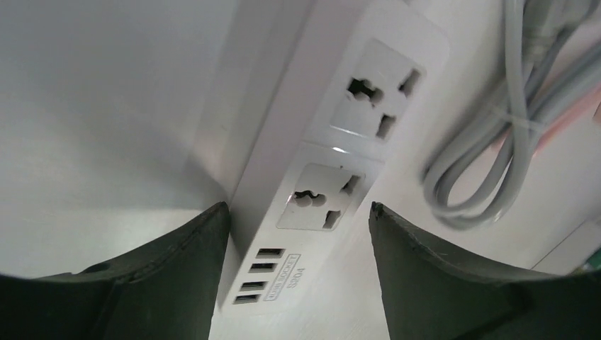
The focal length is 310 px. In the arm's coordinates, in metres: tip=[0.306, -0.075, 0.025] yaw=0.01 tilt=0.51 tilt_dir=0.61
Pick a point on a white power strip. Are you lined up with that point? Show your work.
White power strip: pixel (368, 60)
Where the gripper would land: (298, 207)
Offset right in the picture ≈ 0.025 m
Offset up in the picture ≈ 0.070 m
Picture right, in the arm's axes = (cos(yaw), sin(yaw)) = (cos(0.01), sin(0.01)) = (1.000, 0.010)
Picture up, in the arm's axes = (-sin(yaw), cos(yaw)) = (-0.010, 1.000)
Move = offset right × picture right + offset up × picture up = 0.025 × (1.000, 0.010) + 0.070 × (-0.010, 1.000) = (0.024, 0.070) m
Target = tip + move = (0.306, -0.075) + (0.024, 0.070) = (0.330, -0.005) m
Length of the move = √(0.024² + 0.070²) = 0.074 m
Lined up (within 0.02 m)? 0.074 ≥ 0.02, so no
